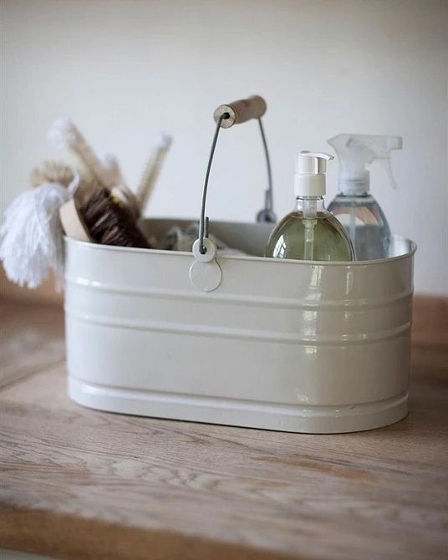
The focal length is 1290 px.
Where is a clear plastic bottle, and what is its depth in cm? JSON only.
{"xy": [358, 193], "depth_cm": 145.6}
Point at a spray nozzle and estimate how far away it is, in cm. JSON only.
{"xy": [361, 158], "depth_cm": 145.5}
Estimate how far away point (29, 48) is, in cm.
183.9
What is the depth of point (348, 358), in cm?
135.0
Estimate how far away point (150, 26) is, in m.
1.756
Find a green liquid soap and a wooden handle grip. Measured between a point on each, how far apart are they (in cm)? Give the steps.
Green liquid soap: at (310, 219), depth ≈ 135.1 cm
Wooden handle grip: at (241, 111), depth ≈ 139.4 cm
Offset across the image ≈ 13.9 cm
Depth offset = 139.4 - 135.1 = 4.3 cm
Straight-line distance = sqrt(offset across the image^2 + depth offset^2) = sqrt(13.9^2 + 4.3^2) = 14.5 cm
